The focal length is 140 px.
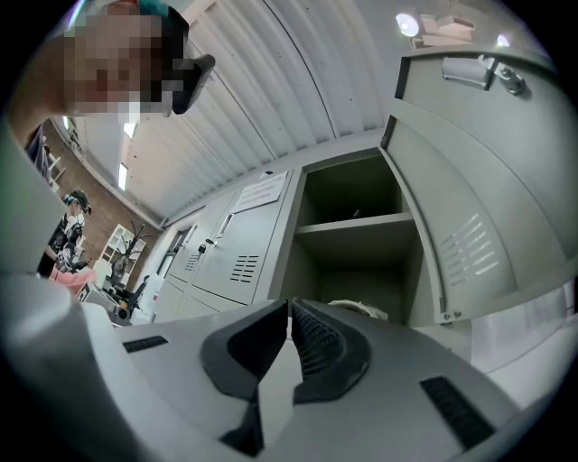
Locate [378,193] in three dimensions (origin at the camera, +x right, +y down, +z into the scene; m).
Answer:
(0.317, -0.135, 0.430)

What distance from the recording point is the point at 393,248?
0.32m

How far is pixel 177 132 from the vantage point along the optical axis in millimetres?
1316

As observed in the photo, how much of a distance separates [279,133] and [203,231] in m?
1.34

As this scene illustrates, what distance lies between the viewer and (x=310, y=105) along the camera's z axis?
3.319 ft

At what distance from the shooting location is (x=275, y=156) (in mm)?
1540

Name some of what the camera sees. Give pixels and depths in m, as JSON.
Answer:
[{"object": "shelf", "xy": [358, 226], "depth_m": 0.279}]

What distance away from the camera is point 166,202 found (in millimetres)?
2876

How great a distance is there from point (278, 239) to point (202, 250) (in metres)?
0.26

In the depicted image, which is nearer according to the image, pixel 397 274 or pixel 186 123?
pixel 397 274

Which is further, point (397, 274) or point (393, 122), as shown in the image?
point (397, 274)

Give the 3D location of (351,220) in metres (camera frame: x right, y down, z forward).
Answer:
(0.138, -0.024, 0.291)

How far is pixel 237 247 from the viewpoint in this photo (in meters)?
0.34

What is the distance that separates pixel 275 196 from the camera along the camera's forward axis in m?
0.39

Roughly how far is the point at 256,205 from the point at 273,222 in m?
0.12

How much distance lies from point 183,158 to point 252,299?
2.54m

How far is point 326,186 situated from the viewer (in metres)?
0.46
